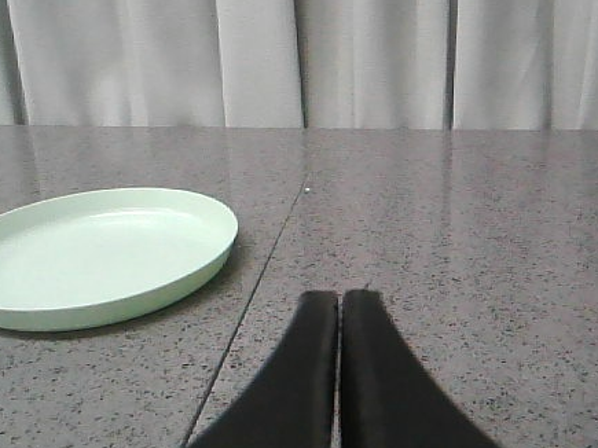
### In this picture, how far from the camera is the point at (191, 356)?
36.0 centimeters.

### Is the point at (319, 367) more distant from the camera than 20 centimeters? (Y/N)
N.

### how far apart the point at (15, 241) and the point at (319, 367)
44.9 centimeters.

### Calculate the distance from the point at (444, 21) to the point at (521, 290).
44.7 centimeters.

